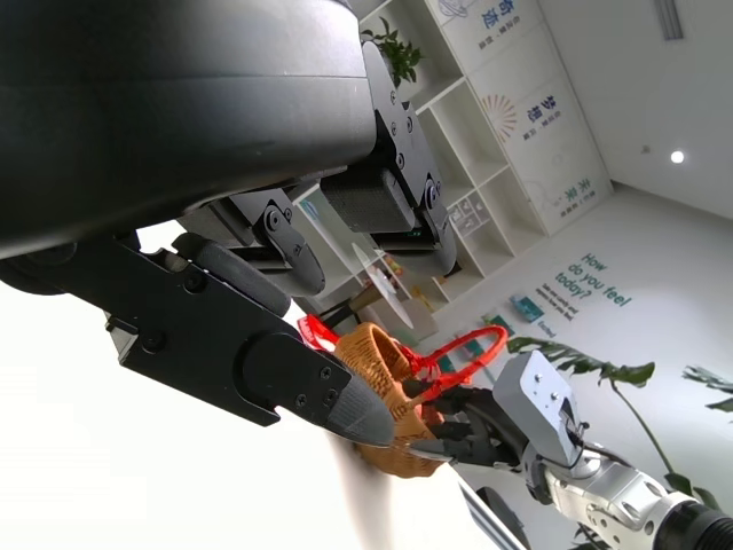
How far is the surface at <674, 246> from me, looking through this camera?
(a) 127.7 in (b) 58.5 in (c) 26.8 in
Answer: a
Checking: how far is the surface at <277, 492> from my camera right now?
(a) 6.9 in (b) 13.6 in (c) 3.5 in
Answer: b
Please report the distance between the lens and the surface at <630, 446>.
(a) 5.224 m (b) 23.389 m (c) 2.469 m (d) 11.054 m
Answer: c
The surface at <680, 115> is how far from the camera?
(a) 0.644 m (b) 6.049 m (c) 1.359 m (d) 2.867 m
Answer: d
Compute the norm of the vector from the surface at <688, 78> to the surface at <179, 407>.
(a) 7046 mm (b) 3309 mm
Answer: b
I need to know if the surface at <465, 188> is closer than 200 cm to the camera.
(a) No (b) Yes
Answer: a
